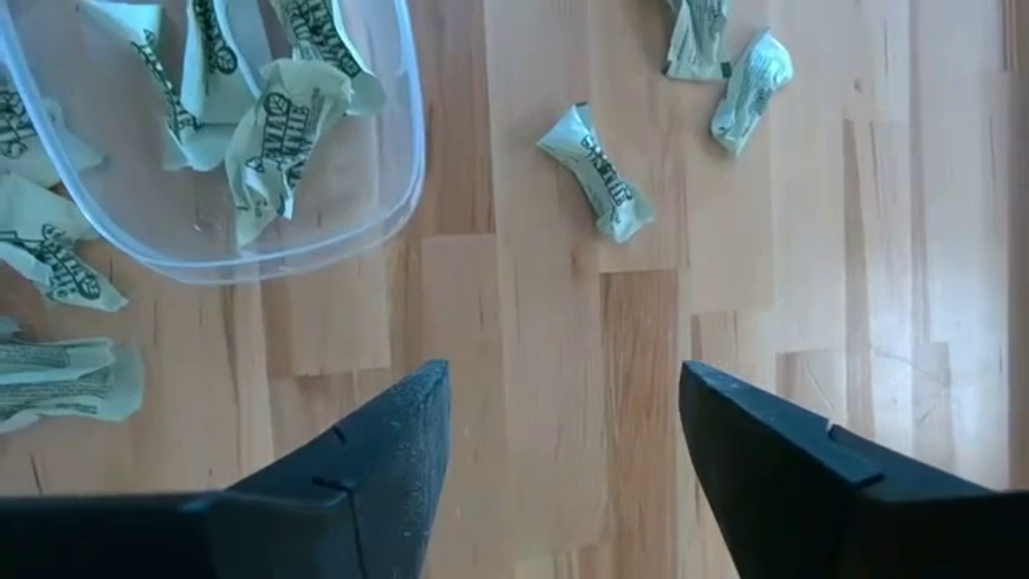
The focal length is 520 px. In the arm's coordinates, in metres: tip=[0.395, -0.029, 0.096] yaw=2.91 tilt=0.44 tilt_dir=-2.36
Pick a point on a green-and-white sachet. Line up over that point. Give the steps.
Green-and-white sachet: at (623, 208)
Spot straight below the gripper: (482, 339)
Error right in the image ≈ 0.056 m
Error up in the image ≈ 0.053 m
Image right, in the arm's axes = (cos(yaw), sin(yaw)) = (cos(2.91), sin(2.91)) = (-0.973, 0.230)
Image up, in the arm's axes = (-sin(yaw), cos(yaw)) = (-0.230, -0.973)
Move = error right * image right + error up * image up = 0.056 * (-0.973, 0.230) + 0.053 * (-0.230, -0.973) = (-0.067, -0.039) m
New position = tip + move = (0.395, -0.029) + (-0.067, -0.039) = (0.328, -0.068) m
Distance to move = sqrt((-0.067)^2 + (-0.039)^2) = 0.078 m
Already lined up (within 0.02 m)? 0.078 >= 0.02, so no
